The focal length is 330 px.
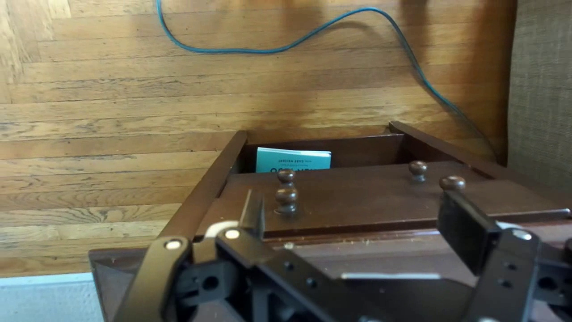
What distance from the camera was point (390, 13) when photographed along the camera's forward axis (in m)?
0.864

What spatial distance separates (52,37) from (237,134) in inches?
21.91

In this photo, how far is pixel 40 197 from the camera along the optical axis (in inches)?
39.07

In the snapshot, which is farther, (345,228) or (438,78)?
(438,78)

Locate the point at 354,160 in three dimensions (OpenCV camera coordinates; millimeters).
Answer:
(157, -4, 787)

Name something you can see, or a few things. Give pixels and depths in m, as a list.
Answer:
- brown drawer knob (286, 200): 0.360 m

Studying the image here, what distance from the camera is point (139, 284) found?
9.2 centimetres

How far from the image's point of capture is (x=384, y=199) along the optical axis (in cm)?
38.5

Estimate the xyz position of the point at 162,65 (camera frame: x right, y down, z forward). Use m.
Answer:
(-0.343, -0.263, 0.895)

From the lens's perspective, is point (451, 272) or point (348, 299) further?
point (451, 272)

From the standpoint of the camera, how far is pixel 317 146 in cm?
77.6

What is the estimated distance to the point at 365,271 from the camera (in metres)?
0.272

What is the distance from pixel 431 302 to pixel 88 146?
1.068m

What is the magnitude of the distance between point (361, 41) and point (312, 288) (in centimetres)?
89.5

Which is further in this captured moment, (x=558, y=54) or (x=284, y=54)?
(x=284, y=54)

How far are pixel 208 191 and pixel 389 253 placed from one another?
270mm

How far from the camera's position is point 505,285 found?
84 mm

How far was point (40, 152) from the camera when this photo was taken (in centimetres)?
95.6
